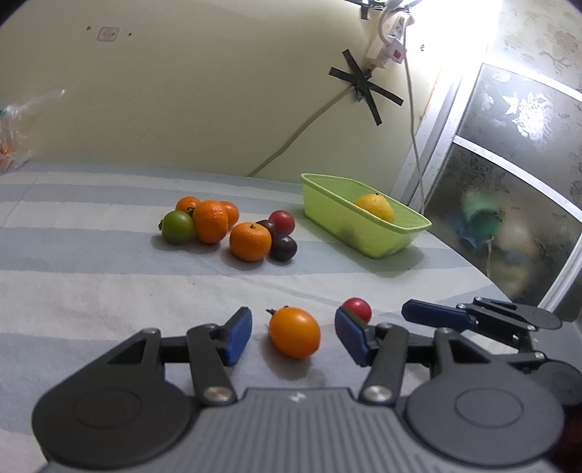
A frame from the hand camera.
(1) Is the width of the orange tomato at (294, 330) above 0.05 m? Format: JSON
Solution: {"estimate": false}
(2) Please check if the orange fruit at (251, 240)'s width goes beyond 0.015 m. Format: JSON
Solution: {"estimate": true}
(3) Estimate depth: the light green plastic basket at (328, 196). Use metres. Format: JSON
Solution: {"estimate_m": 0.324}
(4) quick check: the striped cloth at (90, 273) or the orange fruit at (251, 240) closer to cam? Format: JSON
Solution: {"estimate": "striped cloth"}
